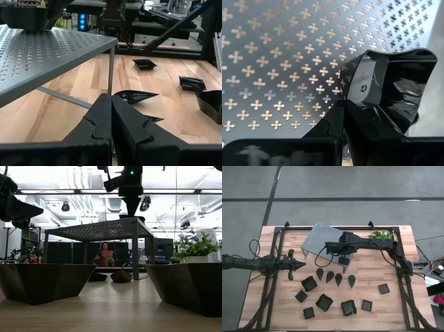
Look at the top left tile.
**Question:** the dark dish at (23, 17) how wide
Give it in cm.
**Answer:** Approx. 3.8cm.

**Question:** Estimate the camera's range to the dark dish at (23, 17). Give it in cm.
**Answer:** Approx. 33.0cm.

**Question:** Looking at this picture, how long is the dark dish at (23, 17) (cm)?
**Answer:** Approx. 7.5cm.

